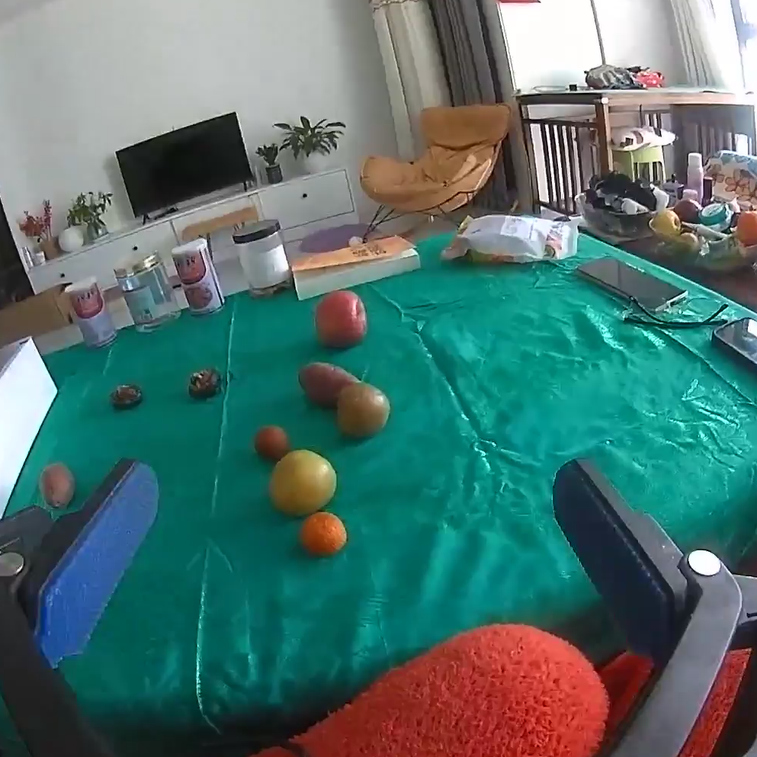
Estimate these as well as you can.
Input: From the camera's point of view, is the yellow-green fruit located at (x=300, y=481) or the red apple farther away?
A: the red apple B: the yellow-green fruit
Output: A
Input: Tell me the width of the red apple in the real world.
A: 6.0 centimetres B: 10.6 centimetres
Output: A
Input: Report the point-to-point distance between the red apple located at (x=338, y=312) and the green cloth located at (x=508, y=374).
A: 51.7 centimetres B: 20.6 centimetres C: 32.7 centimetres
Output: B
